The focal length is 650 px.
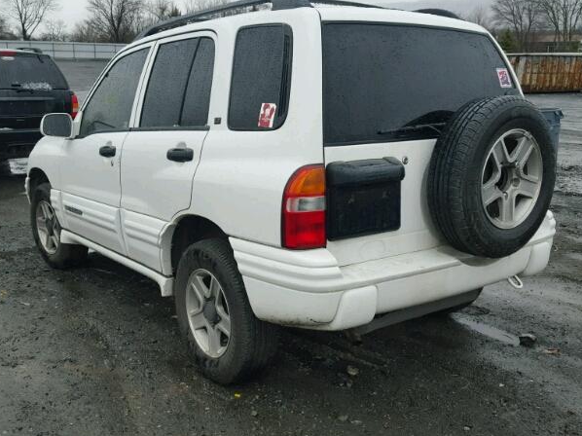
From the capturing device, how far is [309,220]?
9.54 feet

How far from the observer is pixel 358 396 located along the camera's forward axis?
342cm

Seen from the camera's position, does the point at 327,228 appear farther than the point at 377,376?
No

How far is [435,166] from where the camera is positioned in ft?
10.3

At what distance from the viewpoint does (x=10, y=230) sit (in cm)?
713

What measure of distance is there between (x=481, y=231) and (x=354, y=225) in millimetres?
609

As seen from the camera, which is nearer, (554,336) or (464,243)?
(464,243)

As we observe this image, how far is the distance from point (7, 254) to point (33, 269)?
0.63 metres

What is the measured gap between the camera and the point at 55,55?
48.6 meters

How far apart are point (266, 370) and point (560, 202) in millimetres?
5912

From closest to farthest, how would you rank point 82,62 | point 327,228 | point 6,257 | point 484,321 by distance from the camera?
point 327,228 → point 484,321 → point 6,257 → point 82,62

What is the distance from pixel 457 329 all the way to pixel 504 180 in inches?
55.3

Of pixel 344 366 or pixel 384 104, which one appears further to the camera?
pixel 344 366

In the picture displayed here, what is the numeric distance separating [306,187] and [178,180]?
968 millimetres

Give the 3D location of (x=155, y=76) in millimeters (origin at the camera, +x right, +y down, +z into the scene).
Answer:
(-852, -889, 4059)

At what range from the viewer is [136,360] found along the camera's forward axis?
388 cm

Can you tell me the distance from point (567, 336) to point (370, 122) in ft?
7.12

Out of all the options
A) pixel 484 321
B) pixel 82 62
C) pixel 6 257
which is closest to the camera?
pixel 484 321

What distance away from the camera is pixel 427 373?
369 centimetres

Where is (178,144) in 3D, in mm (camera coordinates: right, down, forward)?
(-625, -409, 3598)

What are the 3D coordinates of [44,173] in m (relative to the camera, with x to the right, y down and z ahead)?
(-2.10, -0.38, 5.51)

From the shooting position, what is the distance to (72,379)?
3.65 m

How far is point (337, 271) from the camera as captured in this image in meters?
2.87
